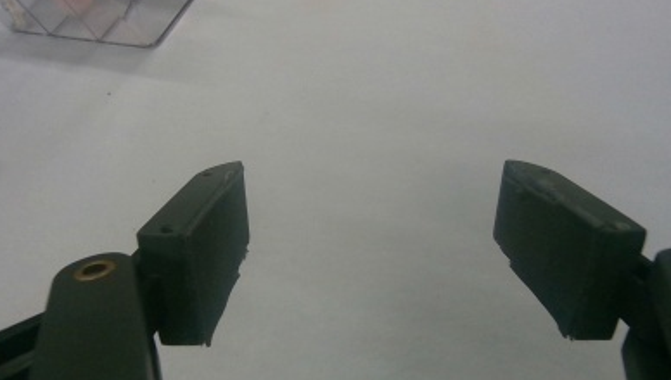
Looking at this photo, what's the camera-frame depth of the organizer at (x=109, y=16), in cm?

The depth is 22.1cm.

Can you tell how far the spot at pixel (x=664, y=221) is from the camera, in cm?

I'd estimate 13.9cm.

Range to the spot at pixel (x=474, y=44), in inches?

Roughly 7.9in.

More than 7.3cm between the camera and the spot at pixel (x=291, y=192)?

yes

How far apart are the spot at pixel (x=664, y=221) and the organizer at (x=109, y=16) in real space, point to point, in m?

It comes to 0.293m.

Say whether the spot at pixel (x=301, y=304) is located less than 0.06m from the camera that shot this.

no

